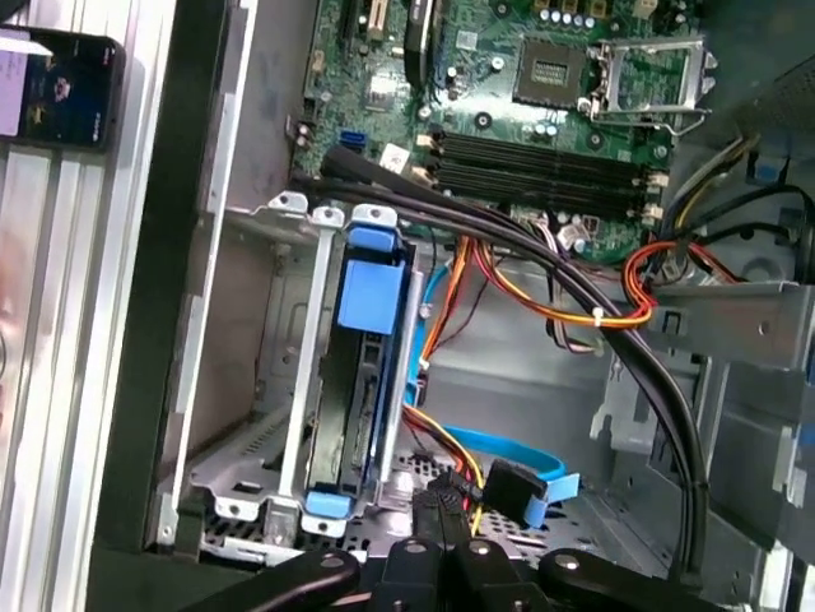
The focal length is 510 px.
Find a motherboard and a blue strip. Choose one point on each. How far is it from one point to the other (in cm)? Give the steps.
Motherboard: at (550, 107), depth ≈ 33.1 cm
Blue strip: at (321, 504), depth ≈ 19.2 cm
Offset in the image plane ≈ 24.4 cm
Depth offset = 33.1 - 19.2 = 13.9 cm
Straight-line distance = sqrt(offset in the image plane^2 + depth offset^2) = sqrt(24.4^2 + 13.9^2) = 28.1 cm
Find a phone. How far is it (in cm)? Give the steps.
Location: (60, 77)
Edges: (52, 147), (64, 32)
Span in pixels = sqrt((64 - 52)^2 + (147 - 32)^2) = 116 px
True span ≈ 8.0 cm
Distance = focal length * true span / span in pixels = 510 * 8.0 / 116 = 35.2 cm
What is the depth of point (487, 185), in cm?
32.8
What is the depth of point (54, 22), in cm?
35.7
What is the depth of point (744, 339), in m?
0.22
